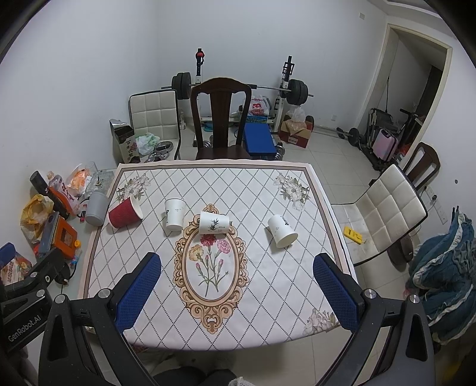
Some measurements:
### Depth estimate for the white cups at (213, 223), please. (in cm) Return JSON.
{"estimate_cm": 53.7}

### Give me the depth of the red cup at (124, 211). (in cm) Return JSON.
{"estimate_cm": 51.8}

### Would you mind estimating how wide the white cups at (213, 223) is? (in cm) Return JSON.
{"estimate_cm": 6.2}

